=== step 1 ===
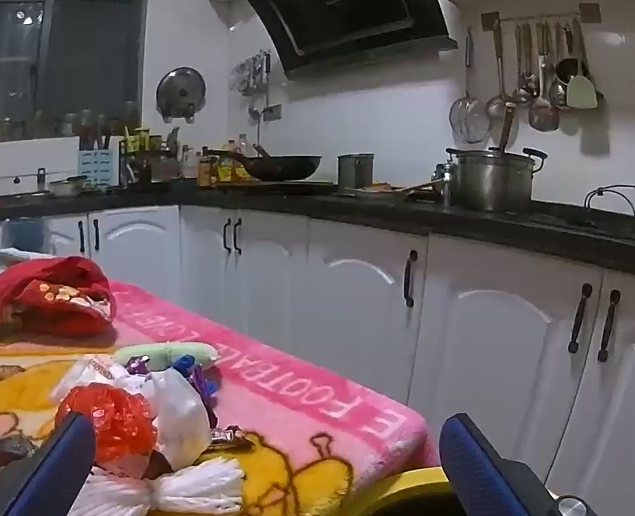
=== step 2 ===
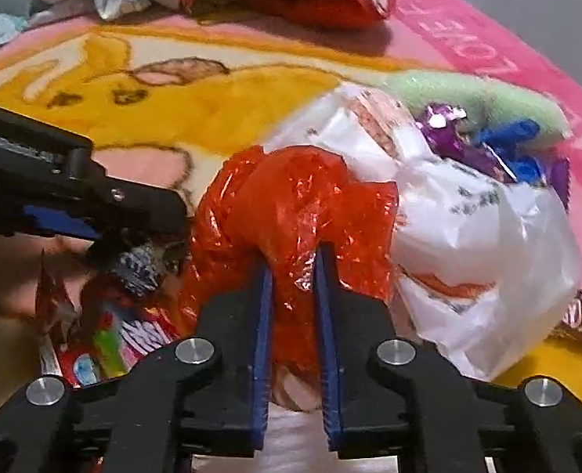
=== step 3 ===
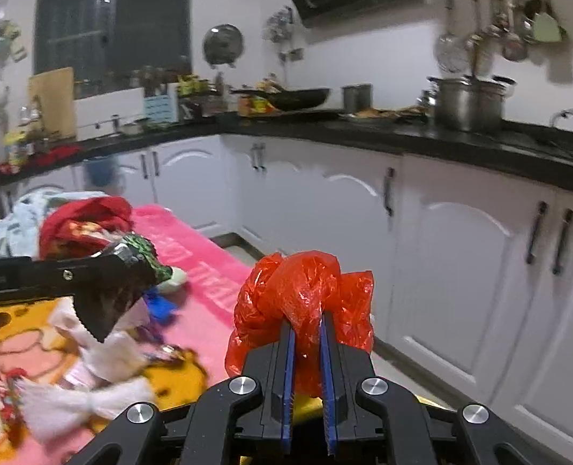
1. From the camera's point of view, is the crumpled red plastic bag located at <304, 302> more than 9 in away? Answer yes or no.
no
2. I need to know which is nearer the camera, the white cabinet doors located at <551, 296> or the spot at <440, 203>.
Looks like the white cabinet doors located at <551, 296>.
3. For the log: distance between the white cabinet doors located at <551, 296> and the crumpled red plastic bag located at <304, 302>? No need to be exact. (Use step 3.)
I get 24 in.
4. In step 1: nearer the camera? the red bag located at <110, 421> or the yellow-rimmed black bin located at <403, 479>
The red bag is the nearer one.
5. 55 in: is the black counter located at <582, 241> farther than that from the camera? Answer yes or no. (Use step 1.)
no
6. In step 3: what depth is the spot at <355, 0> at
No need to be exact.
Roughly 49 in from the viewpoint.
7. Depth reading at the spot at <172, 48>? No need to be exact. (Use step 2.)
Close to 16 in.
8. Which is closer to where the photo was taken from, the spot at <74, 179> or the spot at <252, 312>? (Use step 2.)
The spot at <252, 312>, I think.
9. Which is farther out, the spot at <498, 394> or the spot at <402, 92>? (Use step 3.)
Looks like the spot at <402, 92>.
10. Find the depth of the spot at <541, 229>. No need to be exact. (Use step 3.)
19 in, roughly.
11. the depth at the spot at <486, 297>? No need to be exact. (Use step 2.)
Its depth is about 6 in.
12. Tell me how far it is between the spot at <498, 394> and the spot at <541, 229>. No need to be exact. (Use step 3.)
Just about 17 in.
